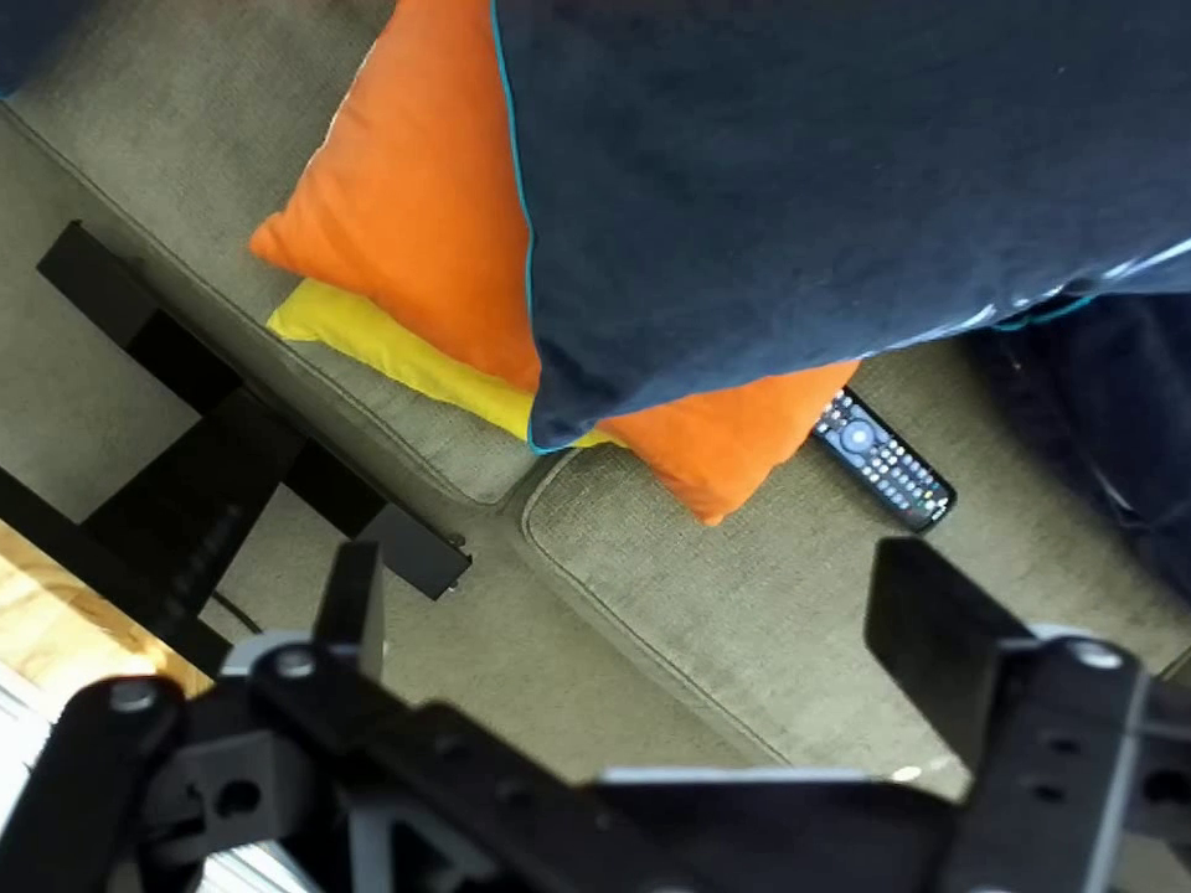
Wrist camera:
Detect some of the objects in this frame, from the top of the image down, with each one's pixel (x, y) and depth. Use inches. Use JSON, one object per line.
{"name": "orange pillow", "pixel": [408, 204], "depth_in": 20.9}
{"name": "yellow pillow", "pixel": [347, 323], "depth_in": 25.6}
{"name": "black remote control", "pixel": [861, 440], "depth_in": 29.0}
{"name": "black metal stand", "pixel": [182, 520], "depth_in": 28.0}

